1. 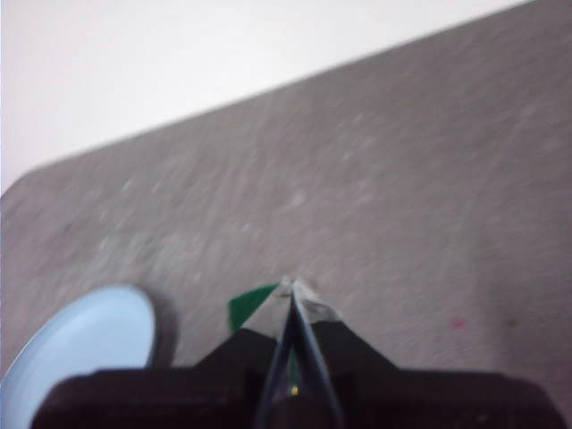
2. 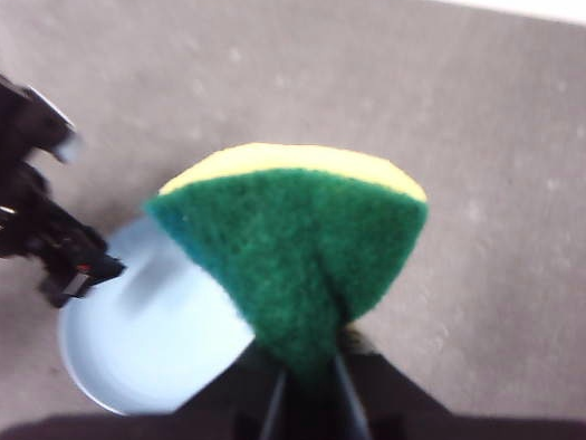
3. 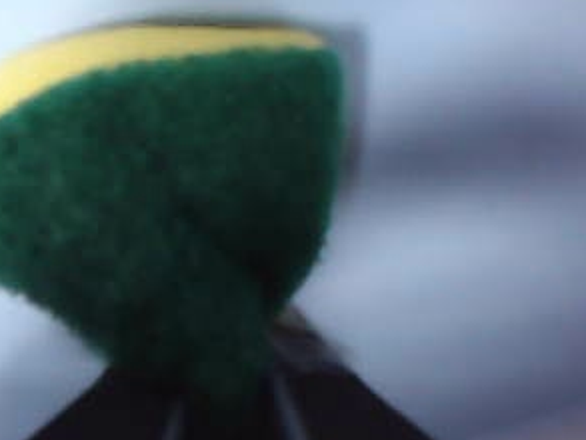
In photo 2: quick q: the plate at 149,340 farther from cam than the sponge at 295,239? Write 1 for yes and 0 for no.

1

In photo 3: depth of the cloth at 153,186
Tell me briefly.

11.0 centimetres from the camera.

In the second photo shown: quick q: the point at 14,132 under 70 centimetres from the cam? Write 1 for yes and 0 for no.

1

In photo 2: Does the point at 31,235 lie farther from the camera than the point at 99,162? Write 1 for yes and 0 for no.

0

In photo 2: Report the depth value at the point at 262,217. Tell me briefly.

10.0 centimetres or so.

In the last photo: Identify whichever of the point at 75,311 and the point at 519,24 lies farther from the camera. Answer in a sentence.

The farther one is the point at 519,24.

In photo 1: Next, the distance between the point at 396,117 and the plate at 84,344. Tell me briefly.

Just about 47.2 centimetres.

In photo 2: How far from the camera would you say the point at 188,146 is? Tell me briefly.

Looks like 57.5 centimetres.

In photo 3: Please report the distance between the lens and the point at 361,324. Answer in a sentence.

It's about 15.9 centimetres away.

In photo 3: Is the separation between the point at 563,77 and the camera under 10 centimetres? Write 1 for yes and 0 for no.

0

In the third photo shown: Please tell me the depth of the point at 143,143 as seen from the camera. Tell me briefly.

Looks like 11.0 centimetres.

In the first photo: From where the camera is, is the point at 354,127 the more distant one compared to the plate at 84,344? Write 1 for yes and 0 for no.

1

